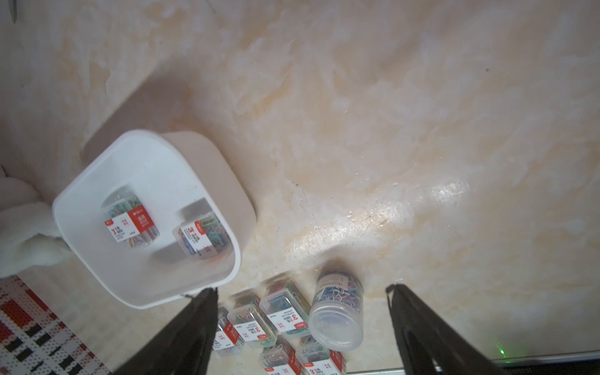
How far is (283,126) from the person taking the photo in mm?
220

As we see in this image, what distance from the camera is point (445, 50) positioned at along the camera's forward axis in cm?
16.7

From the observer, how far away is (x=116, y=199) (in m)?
0.304

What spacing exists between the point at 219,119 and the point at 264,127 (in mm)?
54

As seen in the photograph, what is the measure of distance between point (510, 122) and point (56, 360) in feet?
3.290

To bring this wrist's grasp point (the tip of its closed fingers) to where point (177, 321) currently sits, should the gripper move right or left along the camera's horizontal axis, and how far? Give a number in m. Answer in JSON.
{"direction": "left", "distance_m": 0.044}

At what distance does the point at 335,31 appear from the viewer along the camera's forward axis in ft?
0.594

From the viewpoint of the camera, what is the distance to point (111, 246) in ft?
1.005

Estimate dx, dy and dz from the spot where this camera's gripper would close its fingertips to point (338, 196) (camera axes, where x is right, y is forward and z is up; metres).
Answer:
(0.040, 0.135, 0.039)

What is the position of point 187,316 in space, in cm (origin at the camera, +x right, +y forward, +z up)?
(-4.1, 7.5, -4.4)

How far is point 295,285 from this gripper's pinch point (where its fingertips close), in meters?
0.212

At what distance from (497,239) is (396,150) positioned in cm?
12.9

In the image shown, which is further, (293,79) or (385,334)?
(385,334)

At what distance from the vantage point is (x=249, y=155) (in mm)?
241

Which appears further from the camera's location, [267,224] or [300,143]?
[267,224]

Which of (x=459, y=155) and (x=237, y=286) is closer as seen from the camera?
(x=459, y=155)

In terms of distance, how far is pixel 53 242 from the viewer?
388 millimetres

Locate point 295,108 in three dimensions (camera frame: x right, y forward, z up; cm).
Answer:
(-0.6, 21.0, 7.1)

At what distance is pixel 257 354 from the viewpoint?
0.366 m

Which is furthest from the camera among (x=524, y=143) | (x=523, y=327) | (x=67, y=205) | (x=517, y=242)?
(x=67, y=205)

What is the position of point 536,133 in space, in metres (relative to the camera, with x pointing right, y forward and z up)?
(0.191, 0.170, 0.039)

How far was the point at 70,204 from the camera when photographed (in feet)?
0.849

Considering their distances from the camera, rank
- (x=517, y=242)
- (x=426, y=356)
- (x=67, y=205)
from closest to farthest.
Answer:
(x=426, y=356), (x=517, y=242), (x=67, y=205)

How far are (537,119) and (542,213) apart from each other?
0.264 ft

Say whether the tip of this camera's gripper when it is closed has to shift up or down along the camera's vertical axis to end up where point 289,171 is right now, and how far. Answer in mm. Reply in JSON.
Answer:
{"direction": "up", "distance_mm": 65}

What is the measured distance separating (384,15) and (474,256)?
0.230m

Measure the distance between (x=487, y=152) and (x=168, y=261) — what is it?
0.429 meters
